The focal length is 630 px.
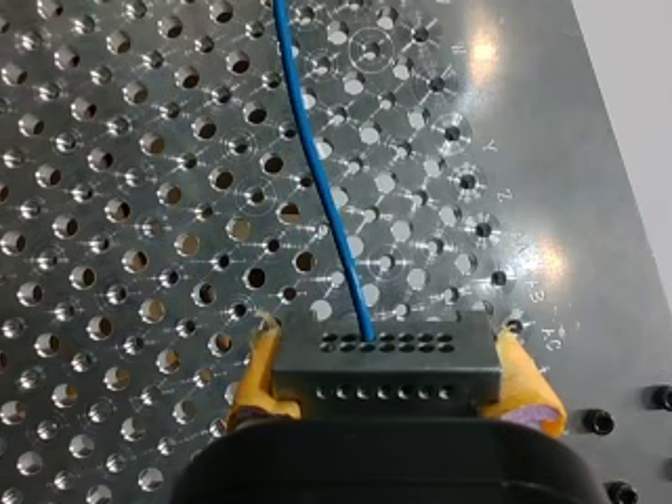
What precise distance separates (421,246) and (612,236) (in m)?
0.076

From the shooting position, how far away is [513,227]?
24.5 centimetres

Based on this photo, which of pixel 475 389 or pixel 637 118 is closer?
pixel 475 389

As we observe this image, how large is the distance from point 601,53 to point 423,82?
0.081 m

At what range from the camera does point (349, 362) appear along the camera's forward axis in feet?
0.382

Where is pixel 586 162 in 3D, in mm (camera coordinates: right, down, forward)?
(99, -35, 246)

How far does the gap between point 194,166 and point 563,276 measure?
14.9cm

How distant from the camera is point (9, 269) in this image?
0.800 feet

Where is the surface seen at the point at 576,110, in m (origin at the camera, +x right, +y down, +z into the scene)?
(0.095, -0.056, 0.247)

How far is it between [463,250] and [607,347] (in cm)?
6.9

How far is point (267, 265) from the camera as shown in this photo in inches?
9.61

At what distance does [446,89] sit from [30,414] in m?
0.200

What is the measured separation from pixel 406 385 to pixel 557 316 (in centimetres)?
14.9

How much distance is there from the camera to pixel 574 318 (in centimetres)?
24.4

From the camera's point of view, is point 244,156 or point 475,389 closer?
point 475,389

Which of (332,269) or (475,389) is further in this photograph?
(332,269)

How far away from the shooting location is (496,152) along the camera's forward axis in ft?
0.807

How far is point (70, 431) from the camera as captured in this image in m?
0.242

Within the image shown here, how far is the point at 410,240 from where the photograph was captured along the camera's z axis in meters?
0.244

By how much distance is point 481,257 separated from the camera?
9.62 inches

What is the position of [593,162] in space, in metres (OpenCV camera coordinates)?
(0.102, -0.035, 0.246)
